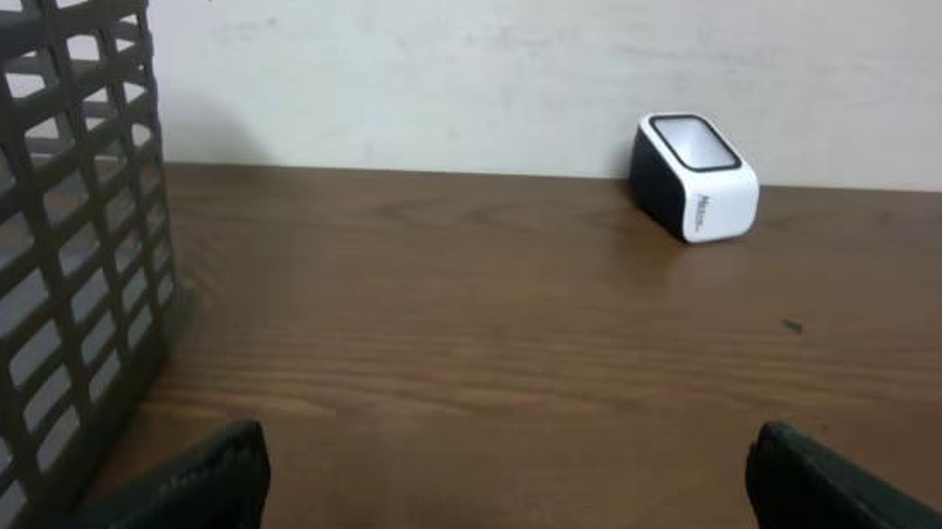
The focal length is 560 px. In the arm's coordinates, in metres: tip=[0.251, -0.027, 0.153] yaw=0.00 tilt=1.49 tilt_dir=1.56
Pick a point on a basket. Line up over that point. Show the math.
Basket: at (60, 211)
Where the gripper would land: below the image
Offset right in the image ≈ -0.168 m
Offset up in the image ≈ 0.126 m
Image right, in the arm's axes = (cos(yaw), sin(yaw)) = (cos(0.00), sin(0.00)) = (1.000, 0.000)
Image up, in the arm's axes = (-sin(yaw), cos(yaw)) = (0.000, 1.000)
Move = offset right * image right + offset up * image up = -0.168 * (1.000, 0.000) + 0.126 * (0.000, 1.000) = (-0.168, 0.126) m
Goal = tip + move = (0.251, -0.027) + (-0.168, 0.126) = (0.083, 0.099) m
Length of the move = sqrt((-0.168)^2 + 0.126^2) = 0.210 m
Lined up to begin with (within 0.02 m)? 0.210 >= 0.02, so no
